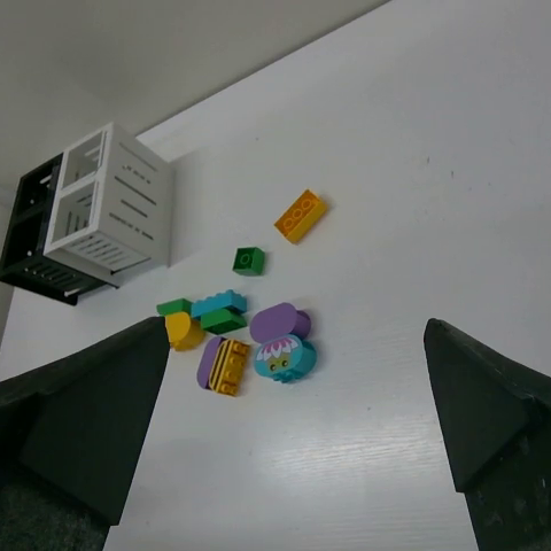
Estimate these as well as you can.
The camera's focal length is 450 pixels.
From the camera's view, does the small green brick at (247, 261) sit left or right of the gripper?
Options: right | left
left
What is the camera-frame offset (left/right, up/down, forward/back) of the orange brick at (302, 215) relative to the small green brick at (247, 261)?
Options: right: 71 millimeters / up: 56 millimeters / back: 23 millimeters | right: 71 millimeters / down: 56 millimeters / back: 23 millimeters | left: 71 millimeters / up: 56 millimeters / back: 23 millimeters | left: 71 millimeters / down: 56 millimeters / back: 23 millimeters
right: 71 millimeters / up: 56 millimeters / back: 23 millimeters
